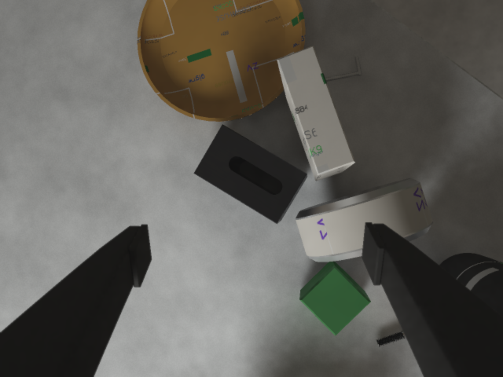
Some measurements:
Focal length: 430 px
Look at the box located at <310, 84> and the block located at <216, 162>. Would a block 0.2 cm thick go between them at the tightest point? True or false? True
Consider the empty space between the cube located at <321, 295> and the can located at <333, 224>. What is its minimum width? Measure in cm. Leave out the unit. 0.9
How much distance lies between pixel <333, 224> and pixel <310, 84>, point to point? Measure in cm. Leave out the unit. 8.3
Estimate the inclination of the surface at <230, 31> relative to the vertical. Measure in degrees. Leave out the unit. 90
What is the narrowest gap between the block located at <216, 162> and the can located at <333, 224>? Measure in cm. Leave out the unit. 0.8
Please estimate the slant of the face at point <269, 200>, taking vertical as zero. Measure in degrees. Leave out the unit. 90
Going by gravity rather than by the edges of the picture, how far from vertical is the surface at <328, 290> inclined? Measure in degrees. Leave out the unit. 90
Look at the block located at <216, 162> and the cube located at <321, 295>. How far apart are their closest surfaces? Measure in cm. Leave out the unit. 4.9
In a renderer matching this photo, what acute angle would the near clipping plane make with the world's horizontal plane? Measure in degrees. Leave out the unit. 8
